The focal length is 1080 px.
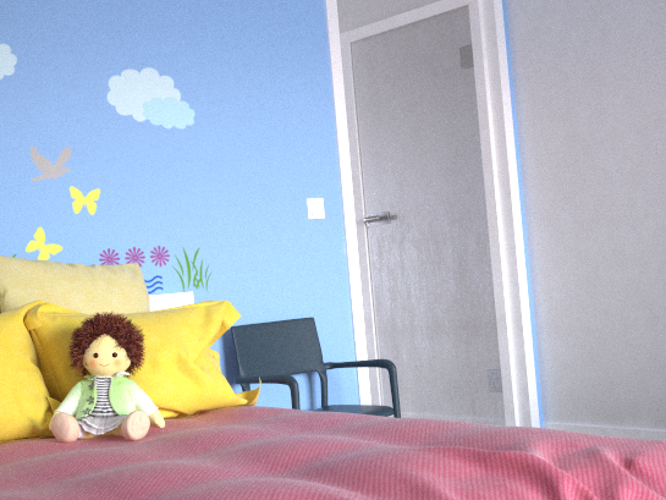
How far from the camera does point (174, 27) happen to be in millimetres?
3870

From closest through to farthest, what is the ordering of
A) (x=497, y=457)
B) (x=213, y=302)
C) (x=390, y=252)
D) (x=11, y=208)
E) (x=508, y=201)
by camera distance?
(x=497, y=457) → (x=213, y=302) → (x=11, y=208) → (x=508, y=201) → (x=390, y=252)

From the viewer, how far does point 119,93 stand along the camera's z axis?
12.2 ft

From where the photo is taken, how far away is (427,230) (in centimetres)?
526

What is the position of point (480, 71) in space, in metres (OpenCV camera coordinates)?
(0.68, -0.82, 4.96)

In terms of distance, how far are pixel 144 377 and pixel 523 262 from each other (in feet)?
8.09

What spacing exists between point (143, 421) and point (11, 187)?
118 centimetres

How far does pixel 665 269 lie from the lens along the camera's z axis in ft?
14.4

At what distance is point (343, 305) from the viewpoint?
4.26m

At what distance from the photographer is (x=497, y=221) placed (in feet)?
16.2

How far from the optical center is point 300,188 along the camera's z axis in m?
4.17

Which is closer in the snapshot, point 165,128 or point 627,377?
point 165,128

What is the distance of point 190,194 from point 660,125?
1.92 m

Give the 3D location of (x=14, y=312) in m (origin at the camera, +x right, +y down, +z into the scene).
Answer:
(-0.84, 0.16, 2.84)

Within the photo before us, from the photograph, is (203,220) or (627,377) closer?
(203,220)

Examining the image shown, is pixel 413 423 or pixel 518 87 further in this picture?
pixel 518 87

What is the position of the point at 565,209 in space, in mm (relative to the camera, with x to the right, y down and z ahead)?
(1021, -177, 4772)

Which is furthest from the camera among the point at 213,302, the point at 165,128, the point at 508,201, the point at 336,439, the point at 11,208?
the point at 508,201

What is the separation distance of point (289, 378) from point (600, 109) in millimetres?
1940

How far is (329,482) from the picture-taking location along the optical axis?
1.93m

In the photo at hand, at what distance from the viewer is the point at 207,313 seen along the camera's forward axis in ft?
10.4

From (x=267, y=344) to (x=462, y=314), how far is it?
146 cm

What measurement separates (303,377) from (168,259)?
2.38 ft
